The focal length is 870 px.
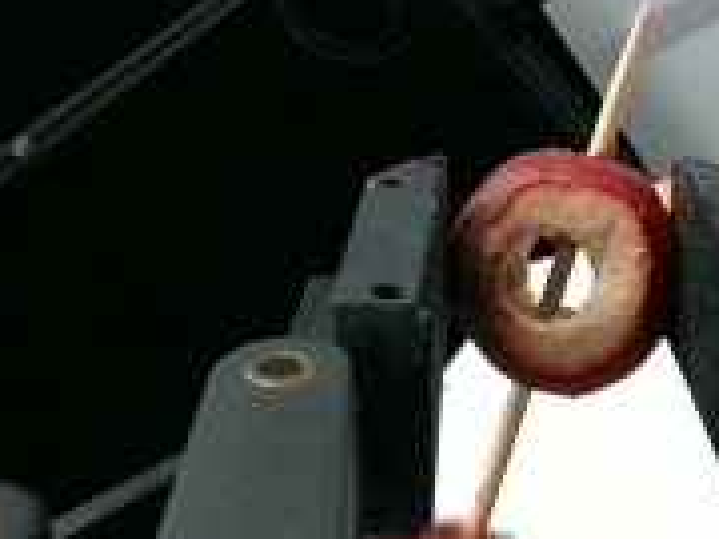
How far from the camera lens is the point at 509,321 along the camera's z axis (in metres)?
0.109

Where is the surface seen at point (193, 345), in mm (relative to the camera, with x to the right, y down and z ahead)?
(-236, 108, 1343)

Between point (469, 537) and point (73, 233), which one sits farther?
point (73, 233)

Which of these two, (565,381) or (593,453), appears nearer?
(565,381)

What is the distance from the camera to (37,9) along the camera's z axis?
4.235ft

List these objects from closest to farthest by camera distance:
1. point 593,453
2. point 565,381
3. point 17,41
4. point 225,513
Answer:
point 225,513, point 565,381, point 593,453, point 17,41

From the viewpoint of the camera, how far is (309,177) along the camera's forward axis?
145.5cm

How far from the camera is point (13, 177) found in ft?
4.063

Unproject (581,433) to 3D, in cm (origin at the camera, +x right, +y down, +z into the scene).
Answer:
(10.3, 7.6, 40.0)

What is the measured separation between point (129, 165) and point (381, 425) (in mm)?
1299

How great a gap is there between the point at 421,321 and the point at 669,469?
0.284 meters

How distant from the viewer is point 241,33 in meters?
1.432

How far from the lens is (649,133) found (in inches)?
69.56

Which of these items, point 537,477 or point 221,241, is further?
point 221,241

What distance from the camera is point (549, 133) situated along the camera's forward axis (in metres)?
1.536

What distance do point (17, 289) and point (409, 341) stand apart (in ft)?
4.100

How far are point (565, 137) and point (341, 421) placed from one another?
1524mm

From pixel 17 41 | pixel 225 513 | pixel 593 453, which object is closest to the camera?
pixel 225 513

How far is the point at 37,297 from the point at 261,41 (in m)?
0.528

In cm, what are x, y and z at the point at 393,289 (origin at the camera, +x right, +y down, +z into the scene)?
(0.3, 0.2, 8.0)

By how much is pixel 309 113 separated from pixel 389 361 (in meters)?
1.419

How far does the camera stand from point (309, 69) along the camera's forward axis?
1478 mm

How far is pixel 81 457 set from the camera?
1.257m
